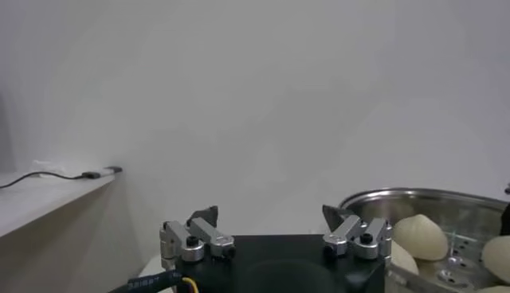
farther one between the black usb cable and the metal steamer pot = black usb cable
